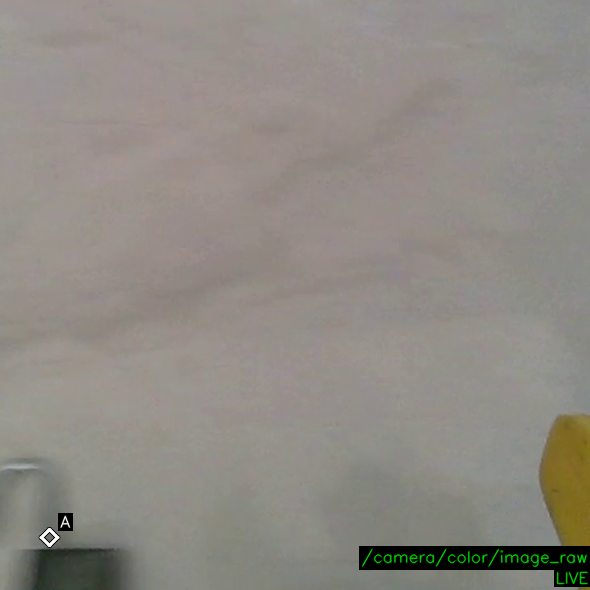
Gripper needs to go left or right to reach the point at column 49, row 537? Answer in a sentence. The lateral correction needed for the point at column 49, row 537 is to the left.
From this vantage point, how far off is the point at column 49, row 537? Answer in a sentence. The depth of the point at column 49, row 537 is 22.4 centimeters.
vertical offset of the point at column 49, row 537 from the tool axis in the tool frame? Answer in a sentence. On the wrist cam picture, the point at column 49, row 537 is away from where the fingers aim, vertically, by 12.9 centimeters down.
